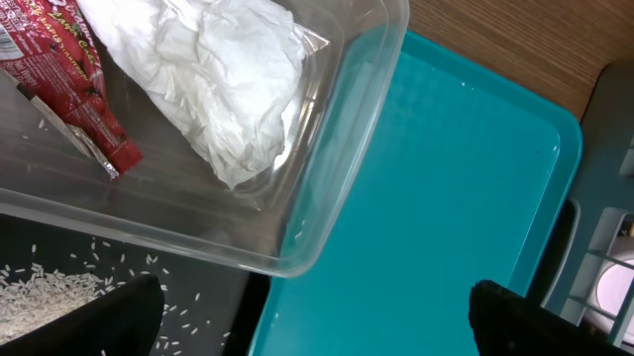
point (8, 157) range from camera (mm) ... 226
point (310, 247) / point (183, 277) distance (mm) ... 146
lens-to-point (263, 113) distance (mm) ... 240
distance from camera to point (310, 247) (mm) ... 193
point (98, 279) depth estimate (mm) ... 257
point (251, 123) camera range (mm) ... 237
